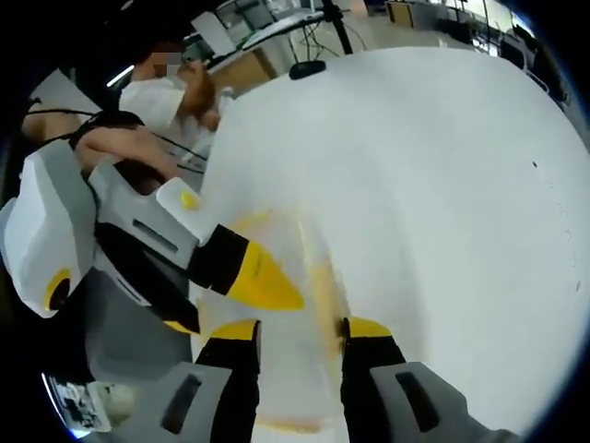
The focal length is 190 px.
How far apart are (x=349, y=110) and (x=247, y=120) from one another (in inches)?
9.42

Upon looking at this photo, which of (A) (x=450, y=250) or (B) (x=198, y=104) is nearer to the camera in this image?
(A) (x=450, y=250)

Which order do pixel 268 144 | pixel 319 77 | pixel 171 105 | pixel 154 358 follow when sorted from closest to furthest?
pixel 154 358, pixel 268 144, pixel 319 77, pixel 171 105

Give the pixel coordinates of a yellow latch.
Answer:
[324, 291]

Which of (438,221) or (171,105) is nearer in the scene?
(438,221)

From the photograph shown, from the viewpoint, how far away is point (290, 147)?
0.293 m

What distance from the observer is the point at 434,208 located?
17.6 cm

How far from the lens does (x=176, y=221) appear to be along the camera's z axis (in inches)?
2.61

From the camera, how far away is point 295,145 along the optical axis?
290 mm

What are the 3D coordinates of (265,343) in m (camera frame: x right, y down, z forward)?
(-0.038, 0.133, 0.194)

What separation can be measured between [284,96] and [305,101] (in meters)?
0.080

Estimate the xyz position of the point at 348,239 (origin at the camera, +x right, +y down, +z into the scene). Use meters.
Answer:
(0.054, 0.012, 0.203)

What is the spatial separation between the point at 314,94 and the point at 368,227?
12.26 inches

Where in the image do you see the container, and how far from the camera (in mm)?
(295, 369), 170 mm

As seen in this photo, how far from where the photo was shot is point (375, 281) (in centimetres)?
17.7

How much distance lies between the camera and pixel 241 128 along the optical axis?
1.265ft

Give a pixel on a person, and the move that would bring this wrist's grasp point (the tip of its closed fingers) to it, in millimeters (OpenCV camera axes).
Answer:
(175, 88), offset (-523, -638, 405)

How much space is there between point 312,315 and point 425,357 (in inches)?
5.03

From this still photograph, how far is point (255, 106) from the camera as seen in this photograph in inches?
16.08

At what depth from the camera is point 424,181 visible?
0.190m
